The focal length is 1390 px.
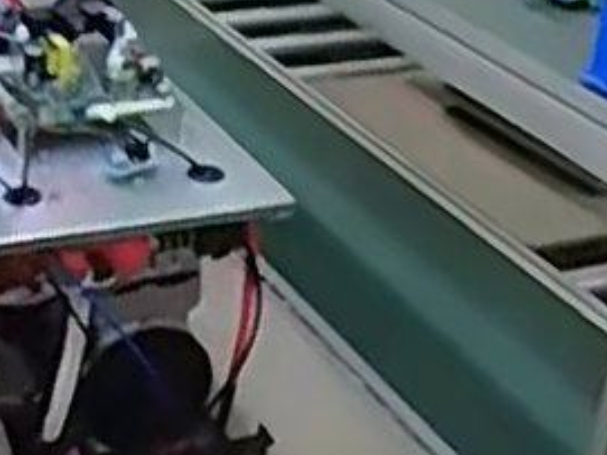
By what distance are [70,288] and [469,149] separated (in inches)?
55.35

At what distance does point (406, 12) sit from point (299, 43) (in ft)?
3.355

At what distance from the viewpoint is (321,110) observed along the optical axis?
250.7 cm

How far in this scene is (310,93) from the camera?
2520 millimetres

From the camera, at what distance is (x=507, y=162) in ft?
7.615

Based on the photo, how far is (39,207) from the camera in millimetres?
1037

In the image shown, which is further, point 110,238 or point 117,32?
point 117,32

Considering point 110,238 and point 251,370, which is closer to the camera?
point 110,238

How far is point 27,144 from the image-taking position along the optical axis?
1.123 m

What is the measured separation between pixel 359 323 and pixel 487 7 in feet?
1.396

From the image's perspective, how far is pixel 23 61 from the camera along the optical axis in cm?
122.3

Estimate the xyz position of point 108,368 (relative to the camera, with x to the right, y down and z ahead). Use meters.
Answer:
(-0.168, 0.122, 1.187)

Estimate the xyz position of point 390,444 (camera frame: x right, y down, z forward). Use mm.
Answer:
(79, 197, 1260)

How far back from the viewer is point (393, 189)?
204.2cm

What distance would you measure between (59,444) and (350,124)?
1.412m

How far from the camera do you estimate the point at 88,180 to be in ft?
3.553

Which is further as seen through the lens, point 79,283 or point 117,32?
point 117,32

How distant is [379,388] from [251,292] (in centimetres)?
34.3

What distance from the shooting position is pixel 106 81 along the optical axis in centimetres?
120.4

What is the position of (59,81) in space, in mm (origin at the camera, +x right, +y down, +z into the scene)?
(-210, -126, 1187)

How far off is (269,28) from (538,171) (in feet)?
2.426
